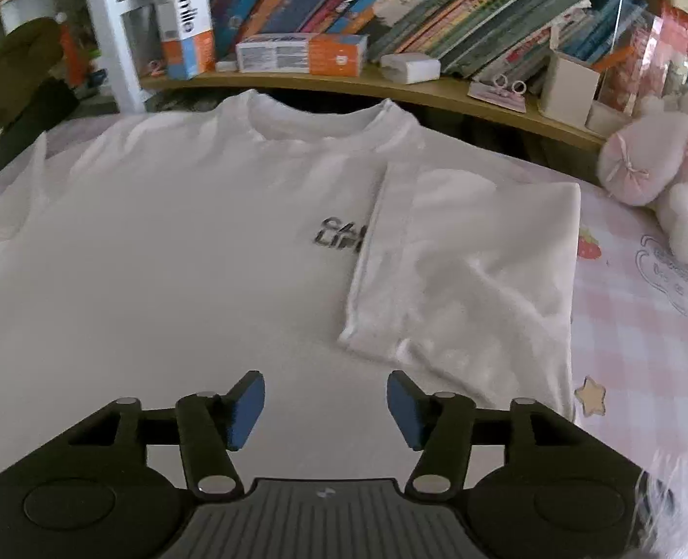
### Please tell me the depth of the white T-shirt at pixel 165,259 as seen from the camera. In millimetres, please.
233

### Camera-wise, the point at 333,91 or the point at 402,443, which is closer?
point at 402,443

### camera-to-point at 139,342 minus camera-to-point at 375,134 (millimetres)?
-130

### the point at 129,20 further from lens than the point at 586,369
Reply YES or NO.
YES

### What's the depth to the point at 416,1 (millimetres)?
323

